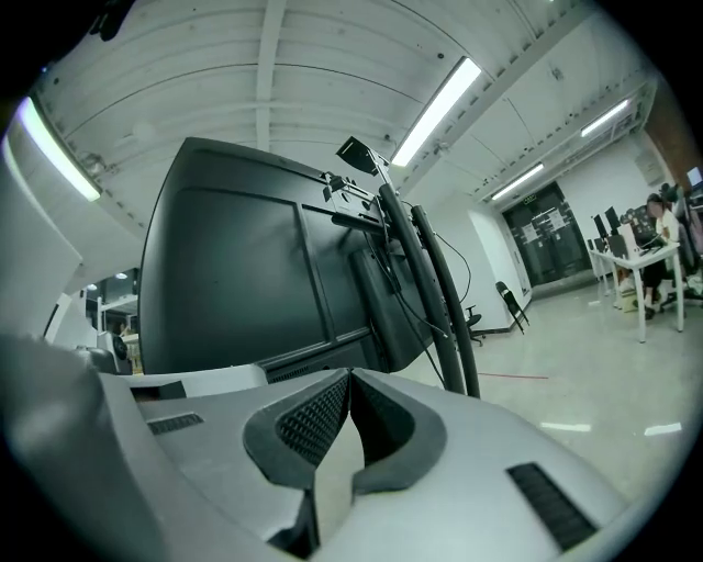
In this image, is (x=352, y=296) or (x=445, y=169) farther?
(x=445, y=169)

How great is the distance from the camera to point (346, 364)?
0.27m

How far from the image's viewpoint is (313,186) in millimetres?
436

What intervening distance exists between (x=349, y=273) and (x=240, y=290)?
239mm

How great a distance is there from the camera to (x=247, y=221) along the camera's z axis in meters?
0.27

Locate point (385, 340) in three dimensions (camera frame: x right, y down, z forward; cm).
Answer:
(7.3, 12.4, 36.3)

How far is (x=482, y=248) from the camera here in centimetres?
247.3

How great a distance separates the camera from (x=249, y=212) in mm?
275

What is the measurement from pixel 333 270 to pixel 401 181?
2.62 m

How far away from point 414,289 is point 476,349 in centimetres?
268.3

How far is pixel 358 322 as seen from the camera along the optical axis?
1.172 feet

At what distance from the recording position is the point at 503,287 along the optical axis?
7.600 feet

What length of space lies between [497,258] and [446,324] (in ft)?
11.24

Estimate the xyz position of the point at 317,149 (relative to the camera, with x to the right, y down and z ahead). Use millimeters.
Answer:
(-369, -1447, 1448)

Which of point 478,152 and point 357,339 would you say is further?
point 478,152

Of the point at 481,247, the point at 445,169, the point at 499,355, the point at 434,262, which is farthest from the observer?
the point at 481,247

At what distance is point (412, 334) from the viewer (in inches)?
16.24

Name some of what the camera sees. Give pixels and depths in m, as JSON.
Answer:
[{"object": "posts", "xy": [427, 288], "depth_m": 0.396}]
